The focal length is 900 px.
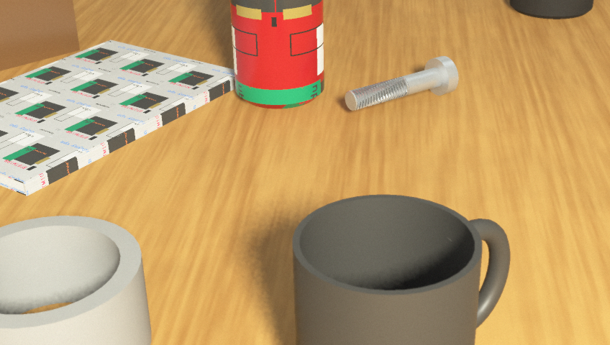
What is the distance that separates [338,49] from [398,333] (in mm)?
515

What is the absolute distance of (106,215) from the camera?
564 millimetres

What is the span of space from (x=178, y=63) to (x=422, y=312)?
0.48m

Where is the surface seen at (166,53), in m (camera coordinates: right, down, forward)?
(-0.123, -0.106, 0.798)

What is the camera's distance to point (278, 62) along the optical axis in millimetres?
683

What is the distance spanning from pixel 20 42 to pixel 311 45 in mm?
282

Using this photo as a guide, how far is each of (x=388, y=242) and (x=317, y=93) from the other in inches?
12.57

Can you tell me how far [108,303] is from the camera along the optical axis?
1.315 feet

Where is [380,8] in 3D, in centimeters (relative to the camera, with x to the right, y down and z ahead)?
(7.9, -17.2, 93.6)

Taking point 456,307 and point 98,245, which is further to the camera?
point 98,245

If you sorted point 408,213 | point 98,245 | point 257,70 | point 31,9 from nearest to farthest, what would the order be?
point 408,213
point 98,245
point 257,70
point 31,9

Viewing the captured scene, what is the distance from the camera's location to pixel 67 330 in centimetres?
39.1

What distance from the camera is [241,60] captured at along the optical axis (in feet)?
2.29

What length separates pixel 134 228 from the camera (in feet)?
1.80

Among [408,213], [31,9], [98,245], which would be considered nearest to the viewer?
[408,213]

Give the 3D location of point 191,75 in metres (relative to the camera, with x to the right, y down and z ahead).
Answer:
(-0.095, -0.081, 0.748)

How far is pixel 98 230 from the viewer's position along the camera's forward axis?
455mm

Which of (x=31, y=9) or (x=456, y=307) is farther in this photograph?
(x=31, y=9)

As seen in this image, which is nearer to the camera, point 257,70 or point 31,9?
point 257,70

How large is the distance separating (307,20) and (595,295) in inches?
12.19

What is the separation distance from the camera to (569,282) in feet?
1.60

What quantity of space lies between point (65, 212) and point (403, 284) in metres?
0.25

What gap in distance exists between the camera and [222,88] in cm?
73.3
